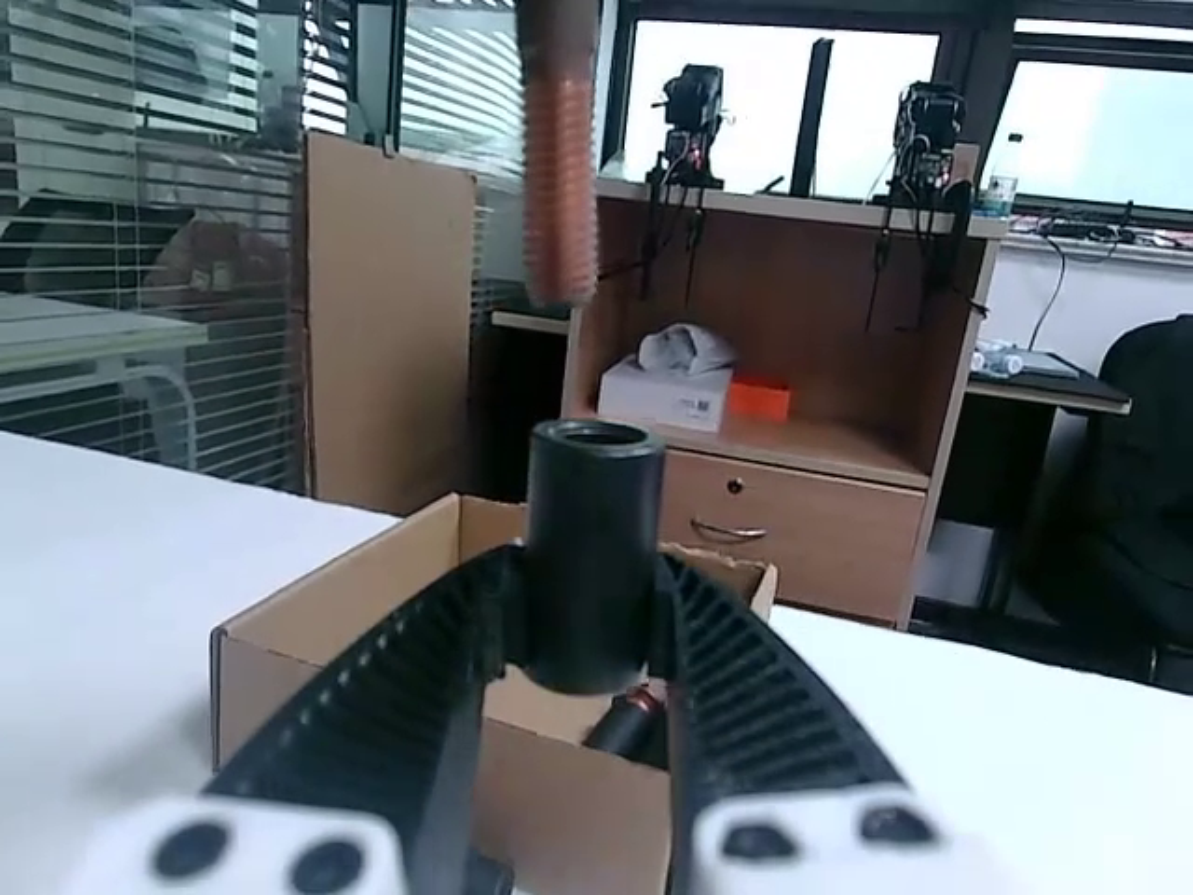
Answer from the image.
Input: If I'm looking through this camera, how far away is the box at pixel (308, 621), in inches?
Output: 11.7
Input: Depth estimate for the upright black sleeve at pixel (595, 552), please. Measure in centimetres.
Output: 11.8
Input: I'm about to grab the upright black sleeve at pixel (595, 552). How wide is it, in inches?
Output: 0.8
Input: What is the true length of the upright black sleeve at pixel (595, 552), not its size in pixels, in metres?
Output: 0.041
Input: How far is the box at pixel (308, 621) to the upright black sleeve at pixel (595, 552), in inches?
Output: 8.4
